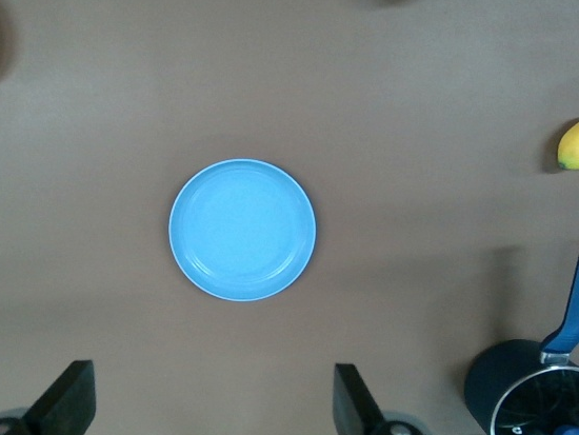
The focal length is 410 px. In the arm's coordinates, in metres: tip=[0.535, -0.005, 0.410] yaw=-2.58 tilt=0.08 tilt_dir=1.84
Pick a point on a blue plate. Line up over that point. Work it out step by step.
Blue plate: at (243, 231)
Going straight down, the gripper lands at: (240, 211)
Gap right in the picture: about 0.004 m
Gap up in the picture: about -0.028 m
Picture right, in the arm's axes = (cos(yaw), sin(yaw)) = (cos(-2.58), sin(-2.58)) = (-0.846, -0.533)
Picture up, in the arm's axes = (-sin(yaw), cos(yaw)) = (0.533, -0.846)
Move = gap right * picture right + gap up * picture up = 0.004 * (-0.846, -0.533) + (-0.028) * (0.533, -0.846) = (-0.018, 0.022) m
Goal = tip + move = (0.535, -0.005) + (-0.018, 0.022) = (0.517, 0.017) m
Length of the move = sqrt((-0.018)^2 + 0.022^2) = 0.028 m
Lined up to begin with (within 0.02 m)? 0.028 >= 0.02, so no
